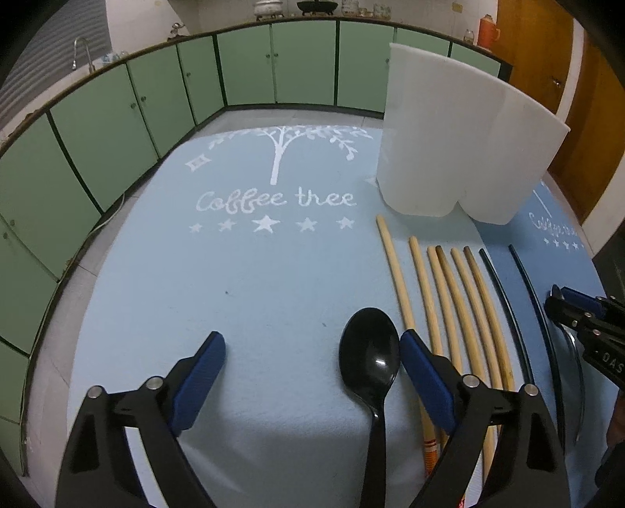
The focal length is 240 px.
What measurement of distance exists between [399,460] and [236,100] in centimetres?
220.4

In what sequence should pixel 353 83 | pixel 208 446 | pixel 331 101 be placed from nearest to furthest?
pixel 208 446, pixel 353 83, pixel 331 101

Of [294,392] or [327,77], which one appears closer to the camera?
[294,392]

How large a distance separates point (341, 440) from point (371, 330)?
58 millimetres

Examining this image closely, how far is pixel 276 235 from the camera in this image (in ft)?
0.53

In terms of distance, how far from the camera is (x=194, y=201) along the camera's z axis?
18.6 cm

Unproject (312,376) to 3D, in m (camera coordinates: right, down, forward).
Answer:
(0.000, 0.056, 0.112)

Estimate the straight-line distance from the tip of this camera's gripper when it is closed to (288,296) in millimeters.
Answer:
23

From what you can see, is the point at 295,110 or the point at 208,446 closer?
the point at 208,446

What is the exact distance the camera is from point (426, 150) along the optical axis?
12.6 cm

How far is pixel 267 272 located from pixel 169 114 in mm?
1589

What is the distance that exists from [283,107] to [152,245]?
187.9 cm

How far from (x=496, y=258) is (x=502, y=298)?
1.48 inches

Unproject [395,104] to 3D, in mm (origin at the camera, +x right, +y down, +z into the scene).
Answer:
(53, -104, 122)

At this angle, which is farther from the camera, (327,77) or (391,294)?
(327,77)

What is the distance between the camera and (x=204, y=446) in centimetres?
8.8

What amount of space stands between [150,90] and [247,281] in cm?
150.9

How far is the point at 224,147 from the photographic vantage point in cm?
23.5

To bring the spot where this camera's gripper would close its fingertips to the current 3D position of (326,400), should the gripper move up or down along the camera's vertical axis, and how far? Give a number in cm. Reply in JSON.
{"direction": "down", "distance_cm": 3.1}

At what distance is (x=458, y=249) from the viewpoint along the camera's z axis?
157 millimetres

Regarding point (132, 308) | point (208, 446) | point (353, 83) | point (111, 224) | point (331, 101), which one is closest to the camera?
point (208, 446)

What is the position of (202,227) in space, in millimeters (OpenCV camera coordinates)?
(-84, -30, 168)

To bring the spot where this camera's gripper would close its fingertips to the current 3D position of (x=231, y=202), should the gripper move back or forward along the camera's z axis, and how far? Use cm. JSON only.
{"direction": "forward", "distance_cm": 5.2}

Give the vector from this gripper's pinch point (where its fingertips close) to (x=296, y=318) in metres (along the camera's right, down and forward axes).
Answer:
(-0.009, -0.006, -0.001)

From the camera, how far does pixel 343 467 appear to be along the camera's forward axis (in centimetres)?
8.4

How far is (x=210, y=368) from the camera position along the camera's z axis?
0.309 feet

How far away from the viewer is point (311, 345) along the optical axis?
12.1 cm
